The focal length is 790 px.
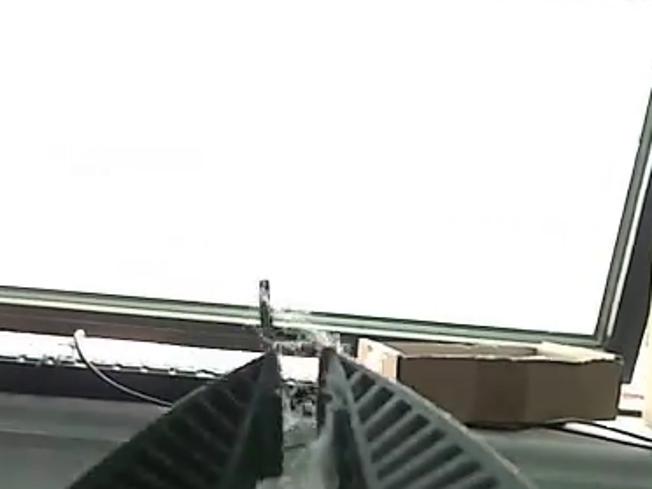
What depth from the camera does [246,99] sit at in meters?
1.04

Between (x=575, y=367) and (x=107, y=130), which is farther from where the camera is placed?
(x=107, y=130)

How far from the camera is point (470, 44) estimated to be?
1.01 meters

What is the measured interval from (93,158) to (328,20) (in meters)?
0.36

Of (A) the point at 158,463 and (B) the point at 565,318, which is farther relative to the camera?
(B) the point at 565,318

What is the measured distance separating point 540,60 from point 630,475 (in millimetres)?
624

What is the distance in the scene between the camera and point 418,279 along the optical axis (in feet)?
3.42

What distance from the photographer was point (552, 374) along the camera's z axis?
0.57 meters

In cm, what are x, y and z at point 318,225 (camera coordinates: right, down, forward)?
(-1.0, -2.5, 104.6)

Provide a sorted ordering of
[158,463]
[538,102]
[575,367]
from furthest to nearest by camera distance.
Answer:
[538,102]
[575,367]
[158,463]

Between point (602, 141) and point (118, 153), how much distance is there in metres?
0.63

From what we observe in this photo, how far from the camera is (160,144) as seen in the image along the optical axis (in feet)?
3.45

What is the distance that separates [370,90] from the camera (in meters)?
1.02

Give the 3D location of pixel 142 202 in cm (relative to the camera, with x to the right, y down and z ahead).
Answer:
(-24.5, -5.6, 106.0)

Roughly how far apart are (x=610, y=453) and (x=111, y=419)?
335 millimetres

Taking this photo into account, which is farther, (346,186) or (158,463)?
(346,186)

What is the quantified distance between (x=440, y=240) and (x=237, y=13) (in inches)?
15.62

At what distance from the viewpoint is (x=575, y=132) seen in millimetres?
1011

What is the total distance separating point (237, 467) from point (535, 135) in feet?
3.17

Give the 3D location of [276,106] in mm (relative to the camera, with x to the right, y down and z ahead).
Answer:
(-65, -181, 1036)

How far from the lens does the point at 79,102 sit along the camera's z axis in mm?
1054

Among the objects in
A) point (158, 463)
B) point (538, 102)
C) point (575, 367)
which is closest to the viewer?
point (158, 463)

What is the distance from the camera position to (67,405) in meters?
0.55
